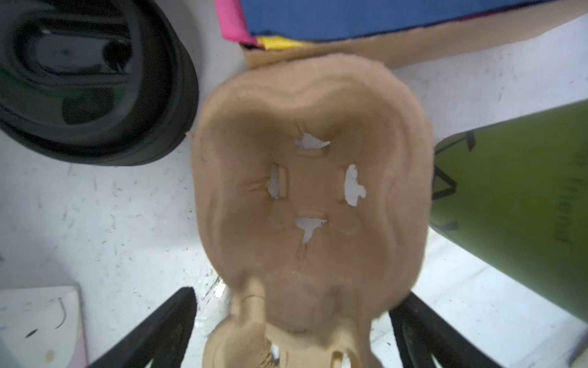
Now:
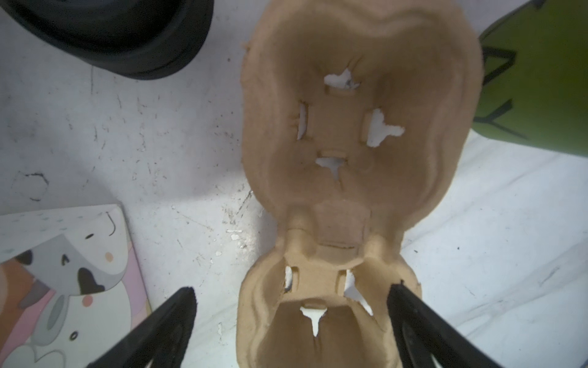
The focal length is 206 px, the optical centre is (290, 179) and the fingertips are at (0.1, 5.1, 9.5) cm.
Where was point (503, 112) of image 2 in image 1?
[452, 229]
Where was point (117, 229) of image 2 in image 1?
[68, 317]
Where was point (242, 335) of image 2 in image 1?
out of view
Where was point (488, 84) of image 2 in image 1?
[439, 198]
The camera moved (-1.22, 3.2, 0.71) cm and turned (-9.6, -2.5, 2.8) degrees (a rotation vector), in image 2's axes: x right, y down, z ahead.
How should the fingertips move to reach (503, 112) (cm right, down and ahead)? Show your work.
In image 1: (452, 229)
Lens distortion: small, but non-square pixels can throw off triangulation
Estimated depth ≈ 9.9 cm
Right of the camera ≈ 10.2 cm
Down from the camera ≈ -3.0 cm
Offset = (right, down, depth) - fingertips = (10.2, -3.0, 9.9) - (0.1, 5.1, 9.5) = (10.1, -8.1, 0.4) cm
Between the fingers? no
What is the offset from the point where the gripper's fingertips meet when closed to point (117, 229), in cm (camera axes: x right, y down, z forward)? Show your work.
In image 1: (68, 317)
Lens distortion: small, but non-square pixels can throw off triangulation
Estimated depth ≈ 13.6 cm
Right of the camera ≈ -11.4 cm
Down from the camera ≈ 3.1 cm
Offset = (right, down, depth) - fingertips = (-11.4, 3.1, 13.6) - (0.1, 5.1, 9.5) = (-11.5, -2.0, 4.1) cm
Between the fingers? no
